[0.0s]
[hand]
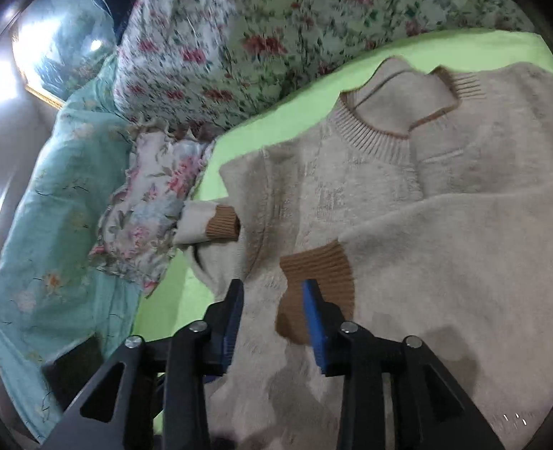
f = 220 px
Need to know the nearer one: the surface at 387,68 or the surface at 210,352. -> surface at 210,352
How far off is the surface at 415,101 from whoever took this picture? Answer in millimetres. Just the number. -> 148
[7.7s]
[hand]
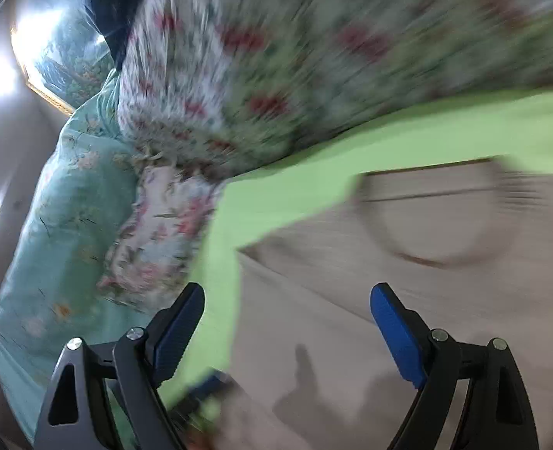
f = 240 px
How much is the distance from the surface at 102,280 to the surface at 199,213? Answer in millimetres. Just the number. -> 371
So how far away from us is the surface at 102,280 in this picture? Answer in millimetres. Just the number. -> 539
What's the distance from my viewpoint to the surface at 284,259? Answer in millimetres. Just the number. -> 282
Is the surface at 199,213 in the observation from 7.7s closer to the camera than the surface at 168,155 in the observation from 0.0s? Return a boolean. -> false
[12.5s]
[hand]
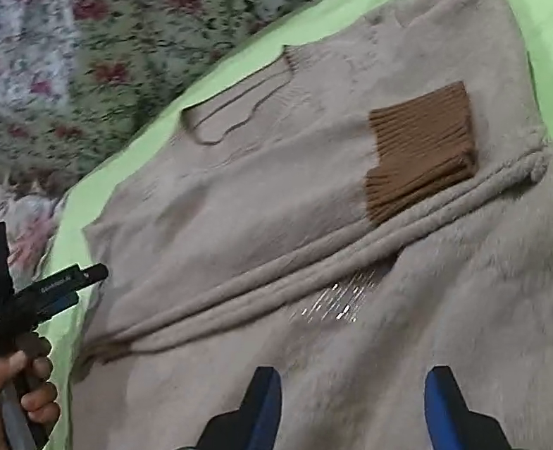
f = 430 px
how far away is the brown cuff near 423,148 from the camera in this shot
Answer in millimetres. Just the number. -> 239
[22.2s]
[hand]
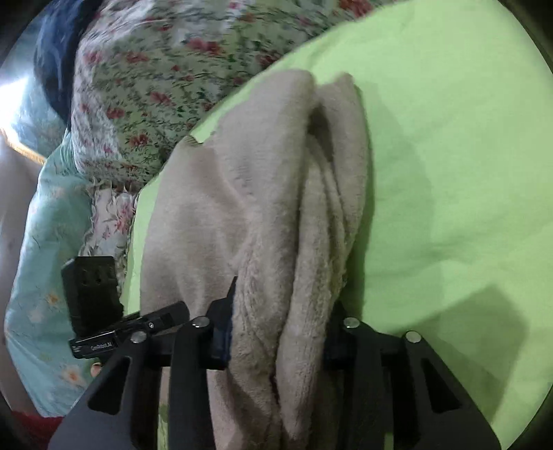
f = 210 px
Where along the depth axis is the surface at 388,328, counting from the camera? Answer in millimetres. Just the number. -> 88
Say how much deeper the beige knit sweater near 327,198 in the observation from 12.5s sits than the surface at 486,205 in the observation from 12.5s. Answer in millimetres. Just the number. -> 74
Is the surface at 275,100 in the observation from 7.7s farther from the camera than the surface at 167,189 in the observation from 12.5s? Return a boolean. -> false
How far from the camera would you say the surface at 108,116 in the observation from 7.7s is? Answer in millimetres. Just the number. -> 542
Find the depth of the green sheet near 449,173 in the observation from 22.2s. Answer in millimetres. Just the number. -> 80
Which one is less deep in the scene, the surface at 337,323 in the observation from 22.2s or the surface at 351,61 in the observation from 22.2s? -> surface at 337,323 in the observation from 22.2s
